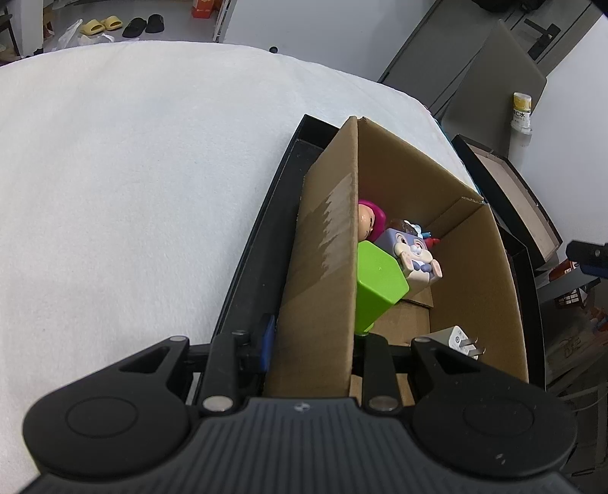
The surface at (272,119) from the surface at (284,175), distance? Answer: 98 millimeters.
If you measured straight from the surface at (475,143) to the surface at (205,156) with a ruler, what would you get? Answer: 685 millimeters.
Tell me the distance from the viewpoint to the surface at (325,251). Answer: 137 millimeters.
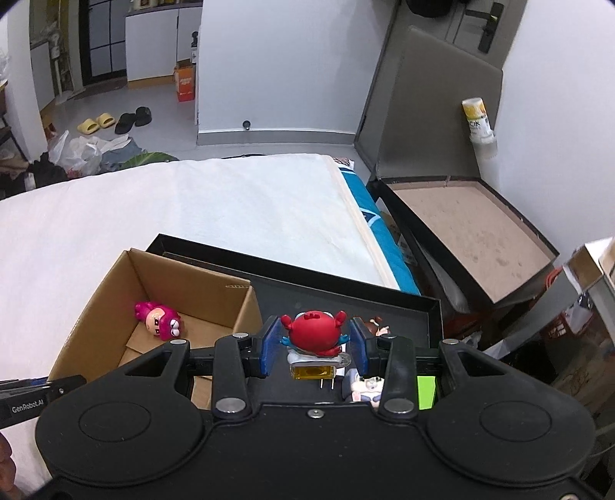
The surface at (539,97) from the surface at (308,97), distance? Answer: 1171 millimeters.
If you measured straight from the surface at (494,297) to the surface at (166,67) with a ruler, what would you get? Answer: 2800 millimeters.
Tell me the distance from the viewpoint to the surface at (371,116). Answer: 1480 millimeters.
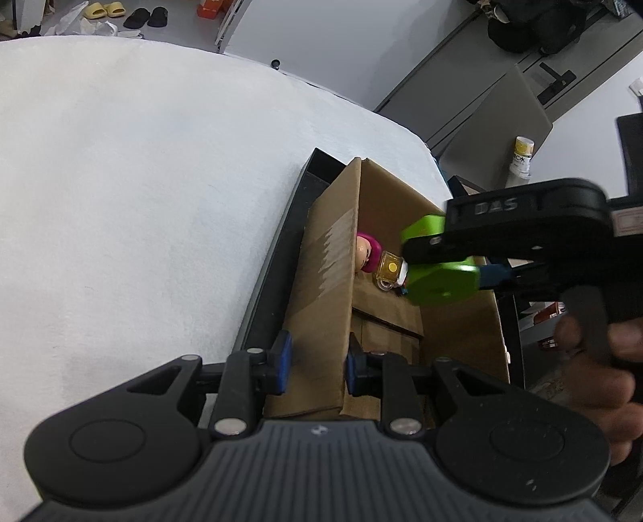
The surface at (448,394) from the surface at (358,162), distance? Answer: 189 millimeters.
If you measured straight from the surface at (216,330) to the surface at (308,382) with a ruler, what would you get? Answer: 98 millimeters.
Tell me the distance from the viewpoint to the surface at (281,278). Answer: 249 millimeters.
